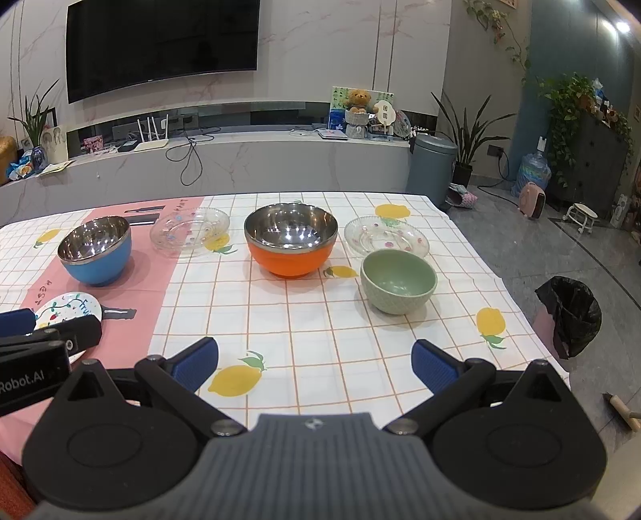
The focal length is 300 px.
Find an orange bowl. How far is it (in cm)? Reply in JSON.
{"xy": [292, 237], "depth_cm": 43.5}
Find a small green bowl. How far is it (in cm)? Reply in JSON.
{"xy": [399, 280], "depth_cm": 40.3}
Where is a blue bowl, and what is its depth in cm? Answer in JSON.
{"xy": [85, 262], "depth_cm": 32.2}
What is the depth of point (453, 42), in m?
1.408
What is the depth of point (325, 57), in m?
1.443
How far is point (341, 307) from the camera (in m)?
0.387
